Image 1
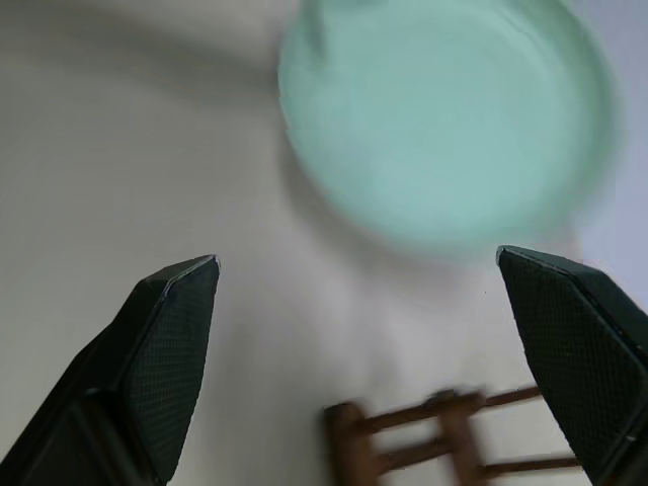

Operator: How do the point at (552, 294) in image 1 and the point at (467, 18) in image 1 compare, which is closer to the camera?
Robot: the point at (552, 294) in image 1
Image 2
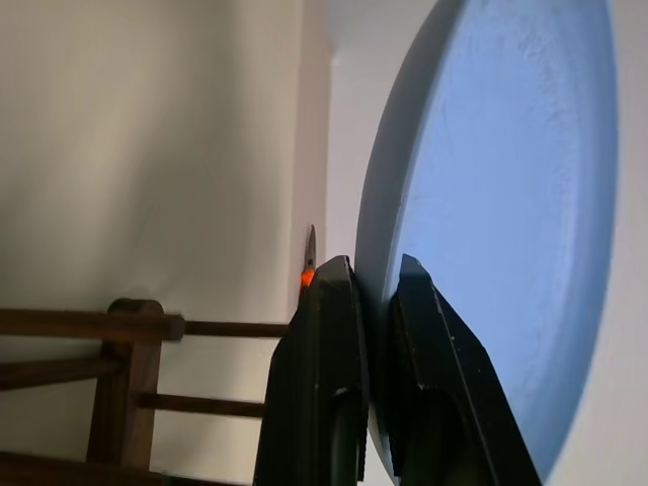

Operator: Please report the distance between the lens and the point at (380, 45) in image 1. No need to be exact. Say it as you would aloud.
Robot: twenty-five centimetres
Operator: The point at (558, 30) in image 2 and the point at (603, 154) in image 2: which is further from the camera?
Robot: the point at (603, 154) in image 2
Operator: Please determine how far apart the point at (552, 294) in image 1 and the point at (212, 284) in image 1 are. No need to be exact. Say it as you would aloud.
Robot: seven centimetres
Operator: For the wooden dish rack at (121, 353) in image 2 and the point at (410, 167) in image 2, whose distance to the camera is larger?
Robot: the wooden dish rack at (121, 353) in image 2
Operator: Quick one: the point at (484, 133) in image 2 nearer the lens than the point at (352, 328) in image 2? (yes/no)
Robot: no
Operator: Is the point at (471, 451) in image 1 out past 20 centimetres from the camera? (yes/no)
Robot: yes
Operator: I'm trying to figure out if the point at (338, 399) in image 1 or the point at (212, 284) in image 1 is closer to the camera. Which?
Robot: the point at (212, 284) in image 1
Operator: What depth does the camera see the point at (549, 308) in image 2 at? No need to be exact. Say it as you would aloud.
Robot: nineteen centimetres
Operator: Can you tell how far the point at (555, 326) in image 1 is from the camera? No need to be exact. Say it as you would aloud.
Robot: eight centimetres
